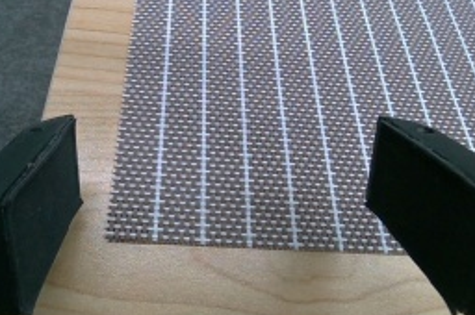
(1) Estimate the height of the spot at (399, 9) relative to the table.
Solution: roughly 0mm
